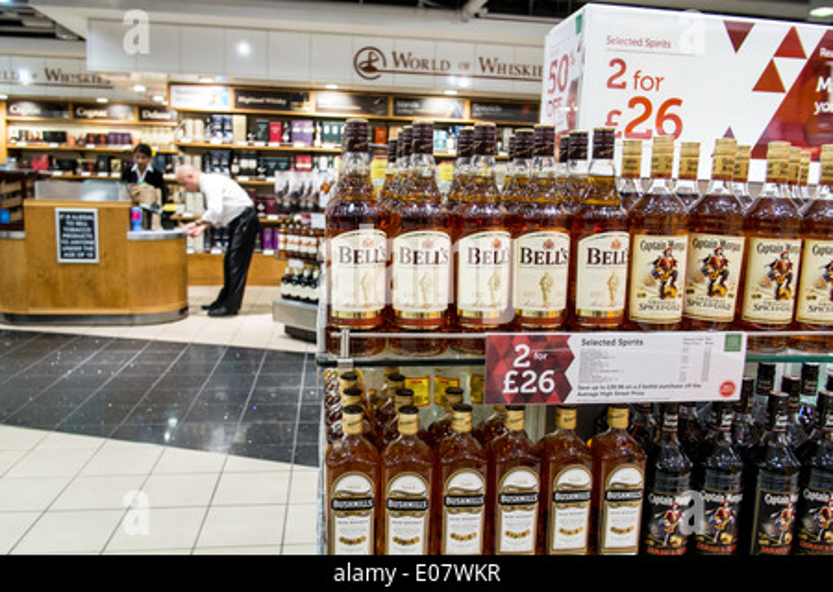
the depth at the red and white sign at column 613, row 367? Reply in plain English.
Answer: The red and white sign at column 613, row 367 sits about 1.30m away.
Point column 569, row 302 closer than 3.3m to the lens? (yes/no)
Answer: yes
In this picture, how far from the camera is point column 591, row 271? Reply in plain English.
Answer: It's about 1.33m away.
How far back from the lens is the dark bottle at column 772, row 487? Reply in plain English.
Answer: It's about 1.38m away.
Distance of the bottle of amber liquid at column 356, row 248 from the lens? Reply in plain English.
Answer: Close to 1.28m.
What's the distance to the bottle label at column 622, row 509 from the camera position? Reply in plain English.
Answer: Its depth is about 1.38m.
